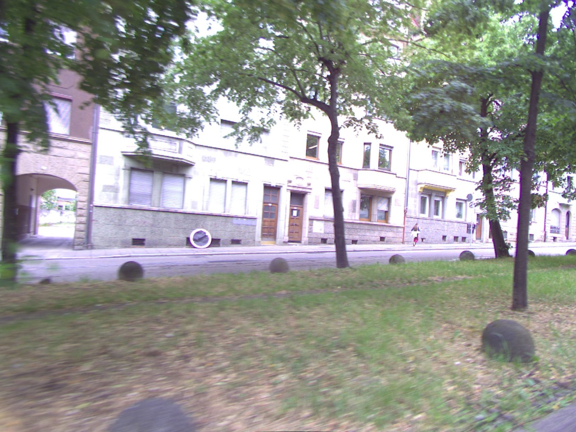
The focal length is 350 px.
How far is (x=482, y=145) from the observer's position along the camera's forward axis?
12.0 meters

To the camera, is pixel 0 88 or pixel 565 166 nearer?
pixel 0 88

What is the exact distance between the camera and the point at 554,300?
5.80 meters

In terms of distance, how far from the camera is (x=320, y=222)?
2134 cm

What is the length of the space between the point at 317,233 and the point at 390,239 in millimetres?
6006

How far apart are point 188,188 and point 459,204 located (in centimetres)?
2179

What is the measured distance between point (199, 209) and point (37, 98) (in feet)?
40.9

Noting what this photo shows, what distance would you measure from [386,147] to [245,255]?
13695 mm

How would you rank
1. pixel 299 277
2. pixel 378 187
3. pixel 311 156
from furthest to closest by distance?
pixel 378 187, pixel 311 156, pixel 299 277

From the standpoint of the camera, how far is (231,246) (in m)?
18.2

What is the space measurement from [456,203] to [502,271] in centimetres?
2245

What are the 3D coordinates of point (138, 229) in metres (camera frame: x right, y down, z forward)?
(-6.89, 0.60, 16.55)

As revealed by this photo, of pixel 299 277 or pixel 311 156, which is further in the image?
pixel 311 156

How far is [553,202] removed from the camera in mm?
34780

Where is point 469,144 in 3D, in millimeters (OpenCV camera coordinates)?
(7121, -2701, 13719)

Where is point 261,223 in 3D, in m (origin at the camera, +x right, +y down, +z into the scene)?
(-1.44, 0.38, 19.79)

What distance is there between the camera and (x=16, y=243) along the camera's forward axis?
2244 millimetres

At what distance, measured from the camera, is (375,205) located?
927 inches

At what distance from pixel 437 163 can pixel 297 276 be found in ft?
71.2

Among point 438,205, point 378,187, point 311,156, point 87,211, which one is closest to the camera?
point 87,211

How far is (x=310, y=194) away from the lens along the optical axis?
68.9ft

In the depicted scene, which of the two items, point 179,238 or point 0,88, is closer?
point 0,88

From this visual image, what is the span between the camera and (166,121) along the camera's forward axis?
809 cm
